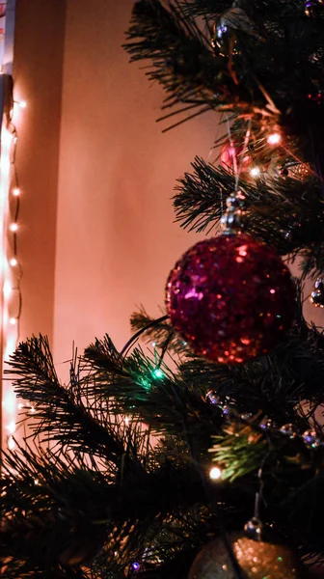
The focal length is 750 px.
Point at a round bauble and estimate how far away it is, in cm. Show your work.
Position in the image: (230, 298)
Edge pixels: (171, 271), (290, 324)
Span in the image = sqrt((290 - 171)**2 + (324 - 271)**2) = 130 px
Physical span ~ 7.8 cm
Distance from the camera = focal length * physical span / span in the image = 750 * 7.8 / 130 = 45.0 cm
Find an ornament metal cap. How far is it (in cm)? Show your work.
Position in the image: (233, 213)
Edge pixels: (229, 234), (238, 191)
Span in the image = sqrt((238 - 229)**2 + (234 - 191)**2) = 44 px
Physical span ~ 2.8 cm
Distance from the camera = focal length * physical span / span in the image = 750 * 2.8 / 44 = 47.7 cm
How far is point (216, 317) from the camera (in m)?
0.440
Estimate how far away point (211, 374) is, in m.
0.595
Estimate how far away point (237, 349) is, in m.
0.448
